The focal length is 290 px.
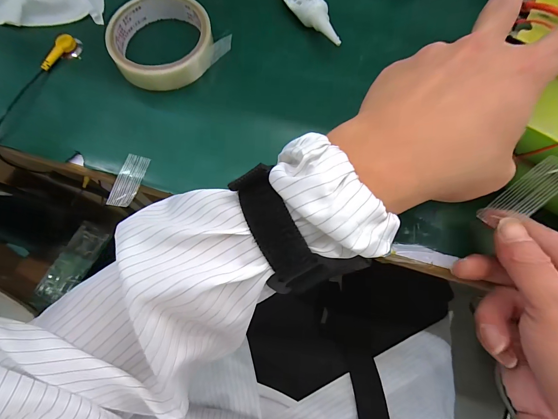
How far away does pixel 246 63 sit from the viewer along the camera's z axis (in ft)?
0.895

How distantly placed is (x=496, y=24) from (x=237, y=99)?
0.184 metres

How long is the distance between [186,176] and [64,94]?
136mm

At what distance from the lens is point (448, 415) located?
0.325m

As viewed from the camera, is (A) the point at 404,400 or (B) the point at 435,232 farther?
(A) the point at 404,400

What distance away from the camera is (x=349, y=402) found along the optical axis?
0.301 meters

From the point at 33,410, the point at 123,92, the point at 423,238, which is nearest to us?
the point at 33,410

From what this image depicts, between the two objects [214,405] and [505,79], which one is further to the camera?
[214,405]

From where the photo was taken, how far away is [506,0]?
0.176 m

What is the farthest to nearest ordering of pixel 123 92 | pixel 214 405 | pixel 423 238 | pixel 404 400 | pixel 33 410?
pixel 404 400
pixel 214 405
pixel 123 92
pixel 423 238
pixel 33 410

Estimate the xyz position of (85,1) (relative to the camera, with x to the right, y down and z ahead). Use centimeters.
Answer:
(-18.8, -20.1, 27.1)

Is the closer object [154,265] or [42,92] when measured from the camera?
[154,265]

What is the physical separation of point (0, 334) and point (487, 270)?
0.905ft

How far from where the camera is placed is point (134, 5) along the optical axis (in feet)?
0.843

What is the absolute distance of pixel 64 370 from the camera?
0.425 feet

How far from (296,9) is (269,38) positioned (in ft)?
0.115

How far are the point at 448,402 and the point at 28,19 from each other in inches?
23.17

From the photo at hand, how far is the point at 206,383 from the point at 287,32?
362 millimetres

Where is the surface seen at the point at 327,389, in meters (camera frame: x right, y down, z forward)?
(0.051, 0.195, 0.309)

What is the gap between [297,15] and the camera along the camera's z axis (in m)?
0.277

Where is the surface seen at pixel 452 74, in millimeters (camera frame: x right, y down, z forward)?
(83, -65, 147)

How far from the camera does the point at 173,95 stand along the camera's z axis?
0.861 ft

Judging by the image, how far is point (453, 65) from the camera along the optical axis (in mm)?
150
